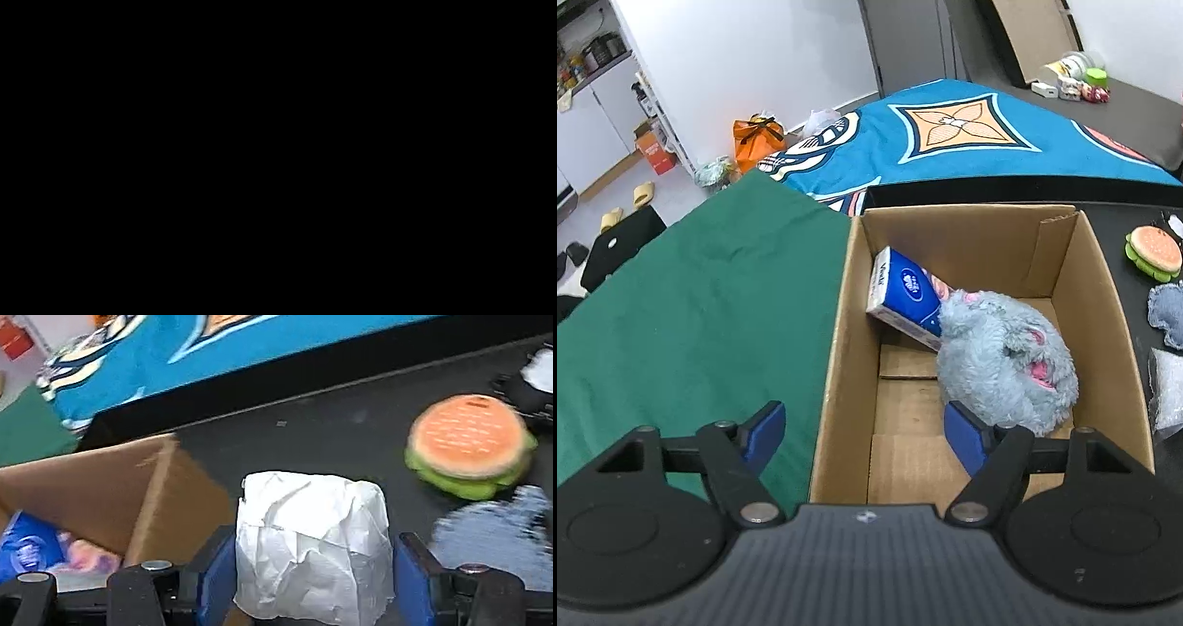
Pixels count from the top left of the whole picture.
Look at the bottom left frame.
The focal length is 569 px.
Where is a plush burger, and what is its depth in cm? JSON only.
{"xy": [470, 447], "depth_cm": 26.4}
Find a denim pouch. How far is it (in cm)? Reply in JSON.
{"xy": [500, 543], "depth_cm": 23.5}
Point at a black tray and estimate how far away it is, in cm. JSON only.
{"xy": [325, 406], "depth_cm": 37.7}
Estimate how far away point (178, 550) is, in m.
0.232
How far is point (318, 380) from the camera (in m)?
0.382
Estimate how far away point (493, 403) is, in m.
0.277
